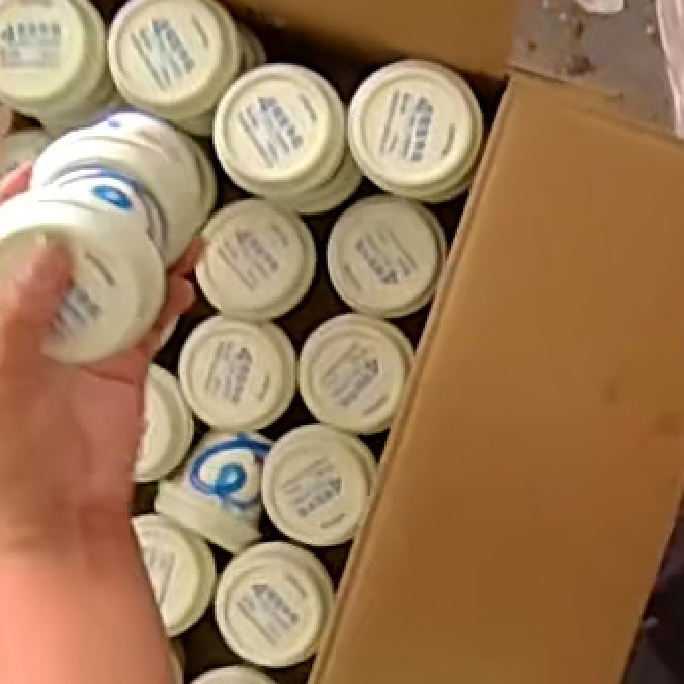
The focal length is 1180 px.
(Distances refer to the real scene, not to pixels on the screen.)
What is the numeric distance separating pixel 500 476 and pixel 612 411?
0.069 metres

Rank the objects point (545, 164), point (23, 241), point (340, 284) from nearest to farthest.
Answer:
point (23, 241), point (545, 164), point (340, 284)

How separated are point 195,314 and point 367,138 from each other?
164 millimetres

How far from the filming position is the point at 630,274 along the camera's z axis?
0.603 meters

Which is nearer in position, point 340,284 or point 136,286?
point 136,286

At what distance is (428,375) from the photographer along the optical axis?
61.9 centimetres

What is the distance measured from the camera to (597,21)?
122.8 cm

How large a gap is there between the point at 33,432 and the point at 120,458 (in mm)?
50

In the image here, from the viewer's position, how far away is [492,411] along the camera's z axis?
0.622m

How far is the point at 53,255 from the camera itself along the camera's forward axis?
0.455 meters

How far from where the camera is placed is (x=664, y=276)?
602mm

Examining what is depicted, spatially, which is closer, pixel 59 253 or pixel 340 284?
pixel 59 253

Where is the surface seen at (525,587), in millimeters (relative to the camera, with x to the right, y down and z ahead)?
(98, 131, 631)

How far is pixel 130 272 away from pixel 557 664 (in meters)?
0.327

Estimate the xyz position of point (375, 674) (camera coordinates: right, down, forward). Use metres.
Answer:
(0.018, 0.174, 0.628)

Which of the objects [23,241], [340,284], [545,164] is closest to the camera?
[23,241]

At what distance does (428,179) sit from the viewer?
24.27 inches

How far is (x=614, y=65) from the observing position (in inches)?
48.52

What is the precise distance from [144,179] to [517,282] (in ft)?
0.669

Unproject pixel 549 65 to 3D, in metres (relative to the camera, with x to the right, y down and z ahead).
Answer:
(0.223, -0.297, 1.240)

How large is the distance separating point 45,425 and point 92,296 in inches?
2.15

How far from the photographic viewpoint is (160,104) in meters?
0.645

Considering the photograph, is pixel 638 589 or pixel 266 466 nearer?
pixel 638 589
